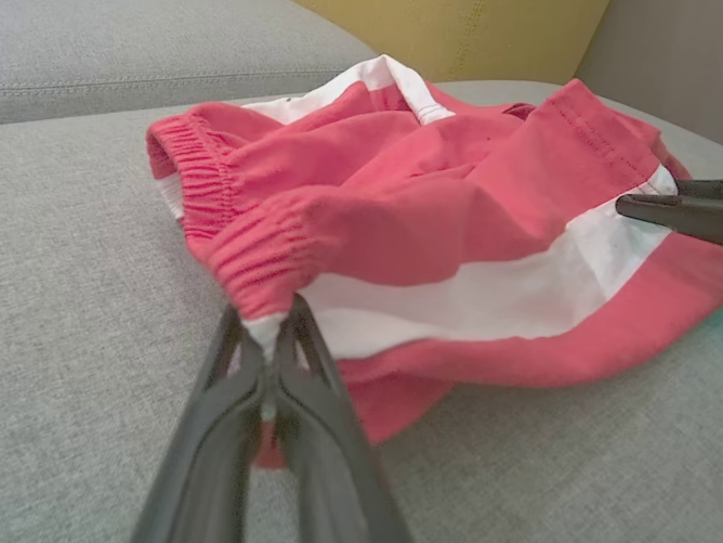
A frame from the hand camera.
Q1. The spot at (538, 376) — depth?
A1. 18 centimetres

Q2. What is the distance between the spot at (607, 16) and the spot at (288, 165), measured point to point?
A2. 84 centimetres

Q3. Looking at this photo, is the spot at (715, 477) or the spot at (607, 16) farther from where the picture was taken?
A3. The spot at (607, 16)

